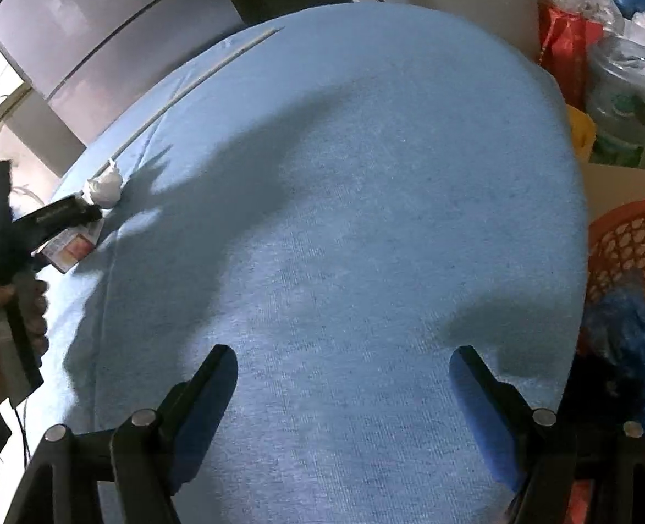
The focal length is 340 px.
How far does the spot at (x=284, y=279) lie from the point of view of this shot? Around 186 millimetres.
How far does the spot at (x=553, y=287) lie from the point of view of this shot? Around 123 millimetres.
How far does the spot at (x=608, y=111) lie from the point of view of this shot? Around 554 millimetres.
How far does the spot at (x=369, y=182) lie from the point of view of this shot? Around 197 millimetres.
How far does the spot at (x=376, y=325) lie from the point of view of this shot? Around 151 millimetres.
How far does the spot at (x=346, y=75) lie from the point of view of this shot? Around 280 millimetres.
